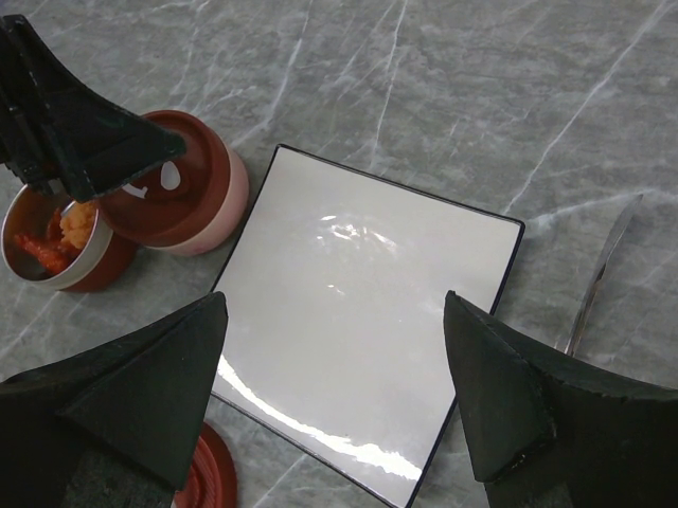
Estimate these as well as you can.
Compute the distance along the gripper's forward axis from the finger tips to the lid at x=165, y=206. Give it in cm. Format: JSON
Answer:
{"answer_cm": 15.7}
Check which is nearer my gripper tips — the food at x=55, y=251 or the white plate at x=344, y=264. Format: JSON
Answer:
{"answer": "white plate"}
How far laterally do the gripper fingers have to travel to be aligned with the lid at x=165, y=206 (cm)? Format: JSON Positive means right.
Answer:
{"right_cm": -14.1}
